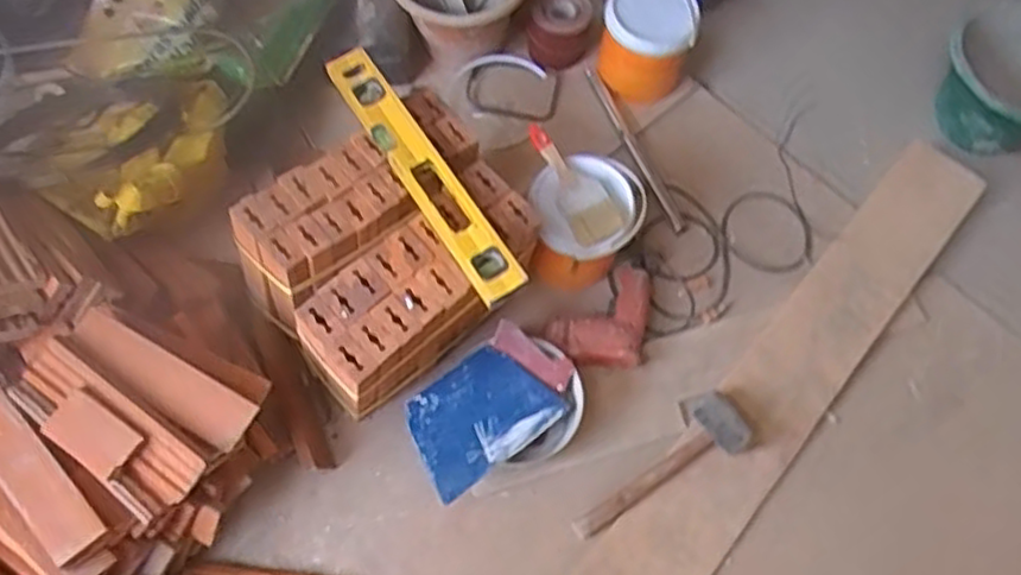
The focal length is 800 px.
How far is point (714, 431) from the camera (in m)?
1.120
